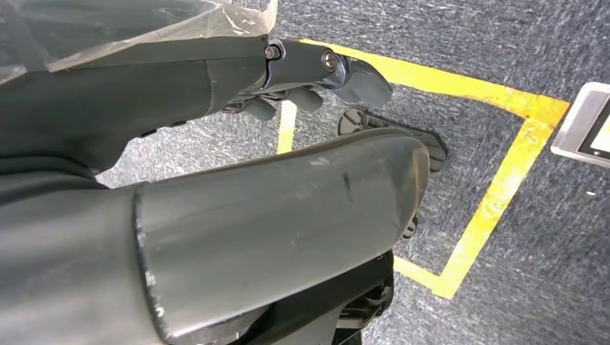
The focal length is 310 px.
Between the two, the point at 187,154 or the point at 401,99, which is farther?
the point at 187,154

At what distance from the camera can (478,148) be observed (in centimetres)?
53.3

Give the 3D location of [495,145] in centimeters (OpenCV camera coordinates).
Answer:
(31.8, -4.1, 51.7)

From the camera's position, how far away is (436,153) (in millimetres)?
568

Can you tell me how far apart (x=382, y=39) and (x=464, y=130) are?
0.711 ft

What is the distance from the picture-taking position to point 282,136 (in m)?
0.788

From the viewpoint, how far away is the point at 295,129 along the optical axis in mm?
754

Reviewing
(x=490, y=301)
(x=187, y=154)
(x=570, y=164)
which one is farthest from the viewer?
(x=187, y=154)

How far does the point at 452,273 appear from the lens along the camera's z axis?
655mm

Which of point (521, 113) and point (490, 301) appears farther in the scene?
point (490, 301)

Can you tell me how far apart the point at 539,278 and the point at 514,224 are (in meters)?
0.113

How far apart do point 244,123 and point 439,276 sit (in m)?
0.608

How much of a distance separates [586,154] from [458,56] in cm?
23.6

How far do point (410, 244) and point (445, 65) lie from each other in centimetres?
38.0

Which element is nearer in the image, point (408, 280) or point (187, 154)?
point (408, 280)

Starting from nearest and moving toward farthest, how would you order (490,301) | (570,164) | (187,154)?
(570,164) < (490,301) < (187,154)

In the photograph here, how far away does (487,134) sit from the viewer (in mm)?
517

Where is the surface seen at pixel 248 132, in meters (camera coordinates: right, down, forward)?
(-0.156, -0.103, 0.851)

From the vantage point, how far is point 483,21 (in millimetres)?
464

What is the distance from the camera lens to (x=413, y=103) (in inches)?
22.34

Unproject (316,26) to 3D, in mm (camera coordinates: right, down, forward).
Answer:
(21, -291, 627)

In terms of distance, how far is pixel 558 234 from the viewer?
0.516 m

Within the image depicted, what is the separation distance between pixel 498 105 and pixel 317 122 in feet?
1.164
